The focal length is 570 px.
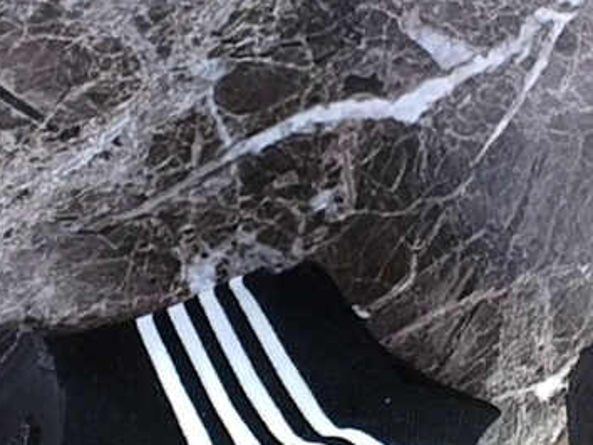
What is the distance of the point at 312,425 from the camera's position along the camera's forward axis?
139 millimetres

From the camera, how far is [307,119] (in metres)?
0.131

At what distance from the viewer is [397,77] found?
131 millimetres

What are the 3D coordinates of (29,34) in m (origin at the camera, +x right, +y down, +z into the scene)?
(-0.065, -0.044, 0.124)

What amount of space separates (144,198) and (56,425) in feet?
0.188

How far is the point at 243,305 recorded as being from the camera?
13.4 centimetres

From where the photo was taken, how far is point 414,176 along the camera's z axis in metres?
0.134

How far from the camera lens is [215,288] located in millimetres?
133

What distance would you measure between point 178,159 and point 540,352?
107 millimetres

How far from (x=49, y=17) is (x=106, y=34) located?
0.052ft

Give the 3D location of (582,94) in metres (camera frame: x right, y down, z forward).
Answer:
(0.075, -0.032, 0.134)

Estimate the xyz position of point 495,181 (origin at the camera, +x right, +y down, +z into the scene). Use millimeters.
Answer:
(49, -10, 136)

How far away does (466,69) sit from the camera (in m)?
0.132

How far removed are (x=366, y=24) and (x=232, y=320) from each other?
7.7 cm

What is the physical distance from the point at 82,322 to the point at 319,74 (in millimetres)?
83

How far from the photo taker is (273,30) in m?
0.128

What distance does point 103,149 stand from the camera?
12.9 cm
